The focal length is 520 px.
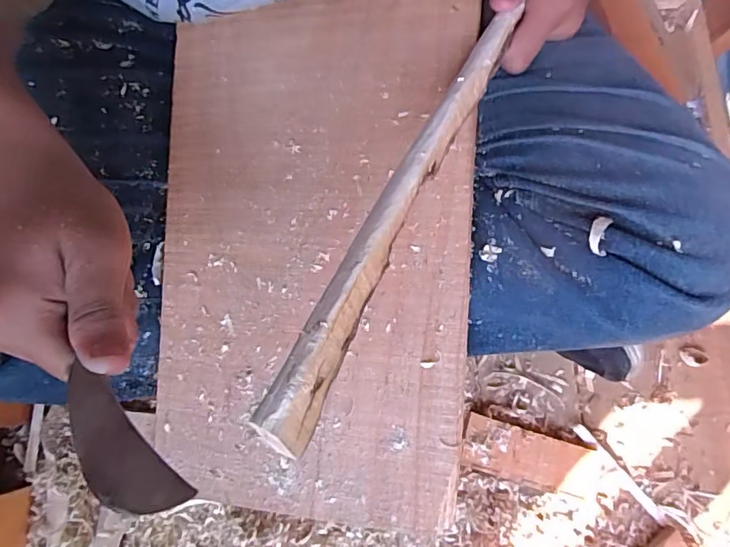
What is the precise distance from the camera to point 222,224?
1.106 feet

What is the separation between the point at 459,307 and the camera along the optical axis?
302 millimetres

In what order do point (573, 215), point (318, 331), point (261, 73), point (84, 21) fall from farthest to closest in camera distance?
1. point (84, 21)
2. point (261, 73)
3. point (573, 215)
4. point (318, 331)

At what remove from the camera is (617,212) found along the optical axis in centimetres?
28.7

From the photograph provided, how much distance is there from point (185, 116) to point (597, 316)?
0.291 metres

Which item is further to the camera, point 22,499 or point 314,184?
point 22,499

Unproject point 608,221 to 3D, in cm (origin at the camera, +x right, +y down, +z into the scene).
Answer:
(12.8, -2.8, 28.4)

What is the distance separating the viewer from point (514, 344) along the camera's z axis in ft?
1.151

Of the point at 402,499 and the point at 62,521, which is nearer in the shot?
the point at 402,499

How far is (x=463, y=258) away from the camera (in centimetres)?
30.3

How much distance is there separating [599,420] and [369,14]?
1.335 ft

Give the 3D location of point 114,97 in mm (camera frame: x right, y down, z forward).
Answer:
(-174, -123, 349)

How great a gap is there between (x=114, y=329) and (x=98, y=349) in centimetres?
1.0

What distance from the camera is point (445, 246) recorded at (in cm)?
30.4

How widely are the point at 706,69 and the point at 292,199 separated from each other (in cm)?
50.6

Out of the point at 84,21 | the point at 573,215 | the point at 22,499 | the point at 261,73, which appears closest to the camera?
the point at 573,215

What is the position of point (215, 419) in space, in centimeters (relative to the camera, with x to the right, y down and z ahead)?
(-9.7, 9.4, 33.3)

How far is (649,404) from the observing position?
50.4 centimetres

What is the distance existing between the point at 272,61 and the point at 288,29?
0.074 feet

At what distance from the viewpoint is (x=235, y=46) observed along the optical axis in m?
0.338

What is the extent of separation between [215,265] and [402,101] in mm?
158

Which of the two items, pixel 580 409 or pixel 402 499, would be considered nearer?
pixel 402 499

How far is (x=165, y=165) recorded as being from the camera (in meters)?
0.359
